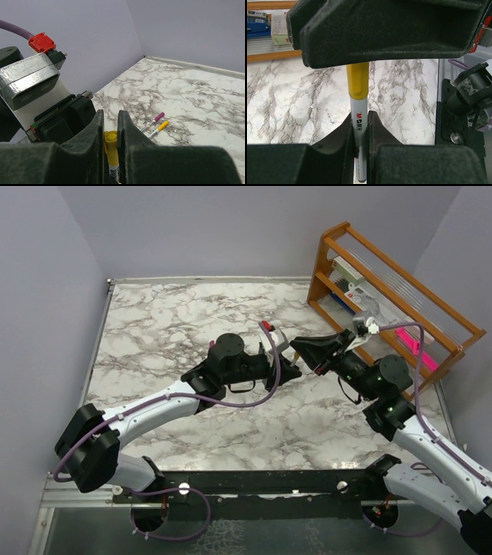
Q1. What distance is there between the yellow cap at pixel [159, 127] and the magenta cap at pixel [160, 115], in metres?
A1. 0.050 m.

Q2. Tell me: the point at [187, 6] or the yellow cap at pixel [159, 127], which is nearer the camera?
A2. The yellow cap at pixel [159, 127].

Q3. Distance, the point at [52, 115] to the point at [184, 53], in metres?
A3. 0.731 m.

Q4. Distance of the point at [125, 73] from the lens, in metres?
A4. 0.886 m.

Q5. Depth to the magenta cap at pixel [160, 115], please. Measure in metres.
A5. 0.558 m.

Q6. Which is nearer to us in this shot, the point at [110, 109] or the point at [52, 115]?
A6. The point at [52, 115].

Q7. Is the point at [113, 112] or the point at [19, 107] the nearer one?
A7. The point at [19, 107].

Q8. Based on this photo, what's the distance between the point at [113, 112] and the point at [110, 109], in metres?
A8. 0.026 m.

